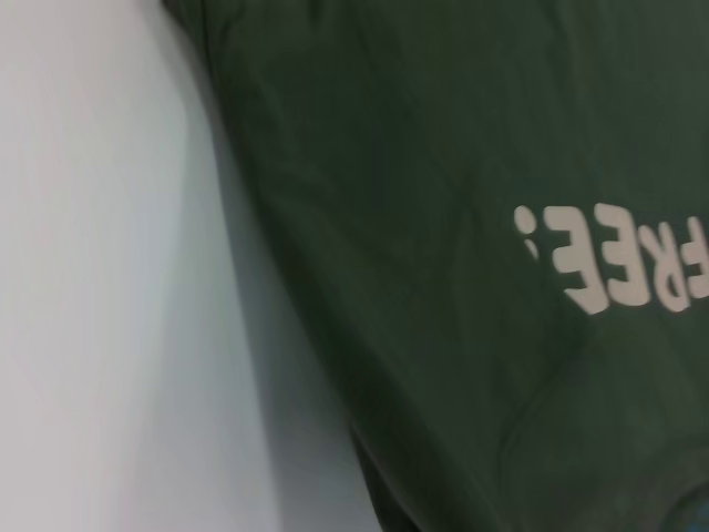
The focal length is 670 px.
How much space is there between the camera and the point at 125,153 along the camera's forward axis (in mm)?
207

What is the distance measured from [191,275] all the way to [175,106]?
57mm

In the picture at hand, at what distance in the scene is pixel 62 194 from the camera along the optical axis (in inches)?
7.60

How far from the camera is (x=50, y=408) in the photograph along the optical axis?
0.18 meters

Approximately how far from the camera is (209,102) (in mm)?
230

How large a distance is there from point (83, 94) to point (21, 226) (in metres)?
0.05

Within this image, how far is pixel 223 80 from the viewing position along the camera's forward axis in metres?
0.23

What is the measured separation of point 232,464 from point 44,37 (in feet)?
0.45

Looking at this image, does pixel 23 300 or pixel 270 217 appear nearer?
pixel 23 300

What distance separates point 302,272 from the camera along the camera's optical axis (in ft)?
0.72

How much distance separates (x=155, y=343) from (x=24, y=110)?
7.5 centimetres

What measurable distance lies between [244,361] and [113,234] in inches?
2.18

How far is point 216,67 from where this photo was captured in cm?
23.0

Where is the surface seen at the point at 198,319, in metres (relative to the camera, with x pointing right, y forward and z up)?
(-0.046, 0.208, -0.015)

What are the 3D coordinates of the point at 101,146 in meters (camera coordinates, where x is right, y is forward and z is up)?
(-0.073, 0.203, 0.037)

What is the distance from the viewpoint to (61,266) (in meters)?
0.19

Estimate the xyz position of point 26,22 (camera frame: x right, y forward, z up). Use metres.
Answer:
(-0.094, 0.199, 0.072)

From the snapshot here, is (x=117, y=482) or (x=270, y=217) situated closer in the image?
(x=117, y=482)

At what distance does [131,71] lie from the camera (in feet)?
0.71
